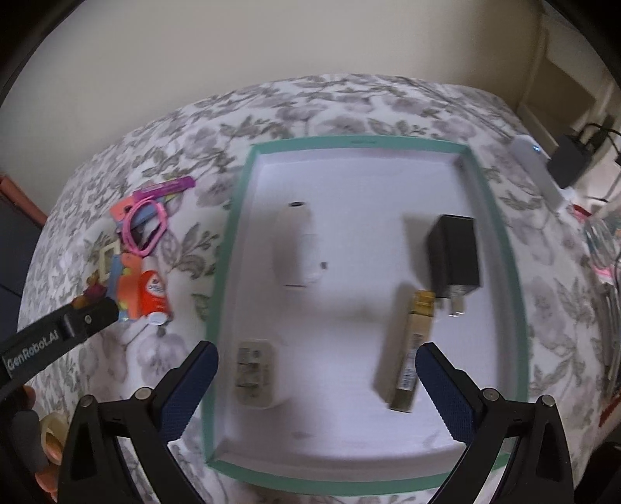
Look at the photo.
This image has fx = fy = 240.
### Give the range difference of the spot at pixel (345, 236) relative to the black charger located at (454, 252). (Unit: m)
about 0.060m

### How far is the spot at pixel (290, 438) from where the picture was taken (m)?
about 0.145m

### For this image, determine the depth of the white plug located at (254, 372). (Unit: m)
about 0.126m

### Work out how much farther the teal-rimmed white tray located at (229, 240) lies from the camera than the gold stick located at (409, 349) does. (Unit: m)
about 0.048m

